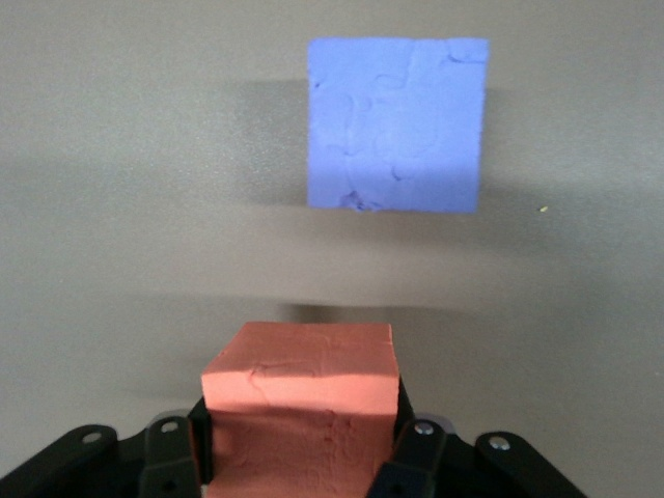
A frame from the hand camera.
Width of the purple-blue cube please.
About 61 millimetres.

How far is the orange block at (301, 410) to the purple-blue cube at (397, 126)?
About 100 millimetres.

